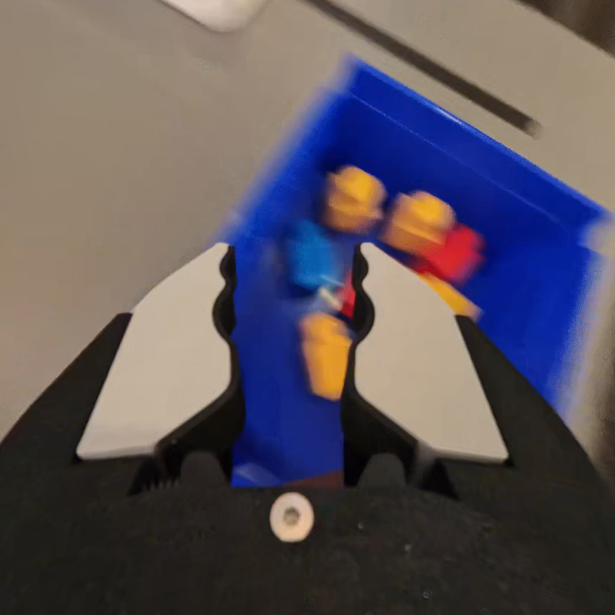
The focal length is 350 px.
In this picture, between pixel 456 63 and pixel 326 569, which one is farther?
pixel 456 63

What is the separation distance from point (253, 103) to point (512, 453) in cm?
35.9

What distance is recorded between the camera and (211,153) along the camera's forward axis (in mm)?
313

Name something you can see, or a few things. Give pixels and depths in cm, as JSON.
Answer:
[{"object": "blue bin", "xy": [467, 143], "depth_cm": 25.1}]

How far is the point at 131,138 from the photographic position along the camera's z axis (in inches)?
11.83

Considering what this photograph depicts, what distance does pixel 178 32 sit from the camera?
12.75 inches

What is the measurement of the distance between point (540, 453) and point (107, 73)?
41.2 cm

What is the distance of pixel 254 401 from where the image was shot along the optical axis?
28.5 cm

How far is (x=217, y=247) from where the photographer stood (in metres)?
0.12

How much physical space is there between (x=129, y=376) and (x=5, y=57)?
0.40m

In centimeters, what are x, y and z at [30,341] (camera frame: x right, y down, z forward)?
(-21.1, 2.5, 26.4)

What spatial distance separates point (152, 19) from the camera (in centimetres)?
32.1

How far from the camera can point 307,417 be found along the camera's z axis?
0.29m

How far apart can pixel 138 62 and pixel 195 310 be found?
1.145 ft

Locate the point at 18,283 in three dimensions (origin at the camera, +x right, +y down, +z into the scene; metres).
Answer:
(-0.228, -0.020, 0.267)

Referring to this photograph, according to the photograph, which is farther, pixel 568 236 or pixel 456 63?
pixel 456 63

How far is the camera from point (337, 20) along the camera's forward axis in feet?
1.19
